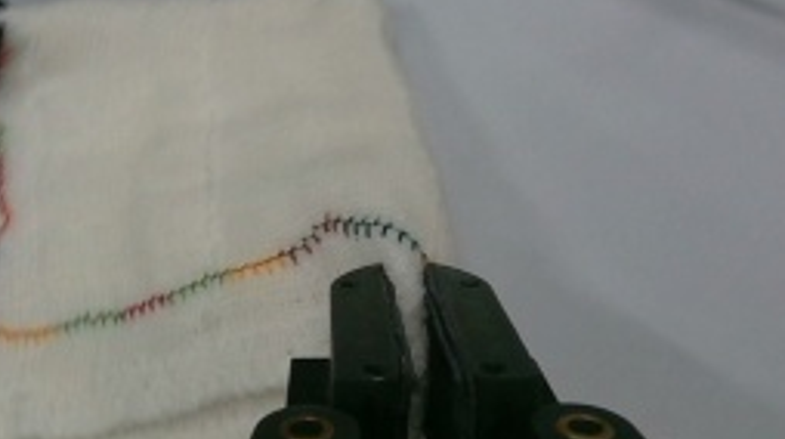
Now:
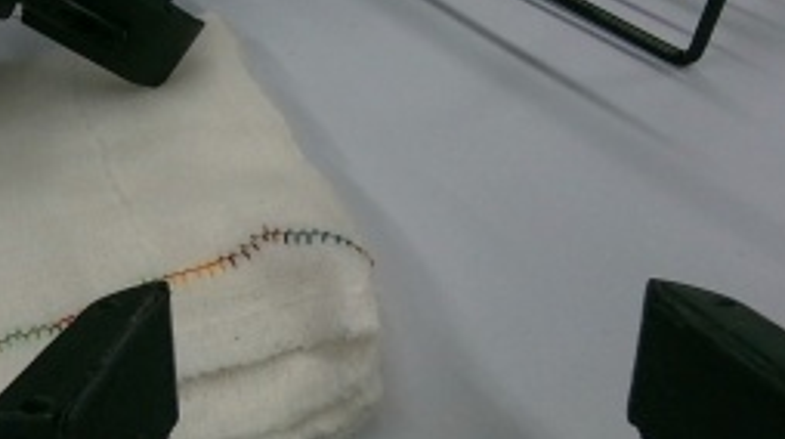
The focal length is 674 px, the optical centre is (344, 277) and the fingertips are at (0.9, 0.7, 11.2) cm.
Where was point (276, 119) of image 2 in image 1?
[395, 92]
